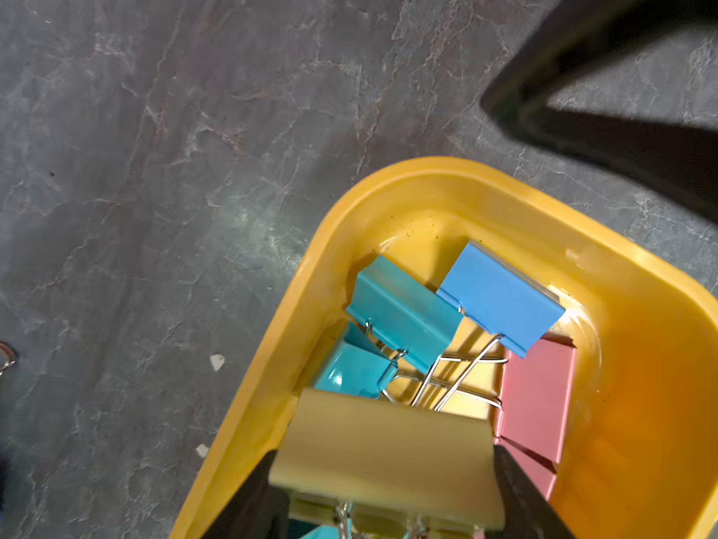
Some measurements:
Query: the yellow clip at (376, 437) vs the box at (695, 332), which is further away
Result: box
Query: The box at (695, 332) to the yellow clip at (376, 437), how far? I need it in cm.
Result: 12.3
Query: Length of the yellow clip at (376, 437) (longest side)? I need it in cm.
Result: 4.9
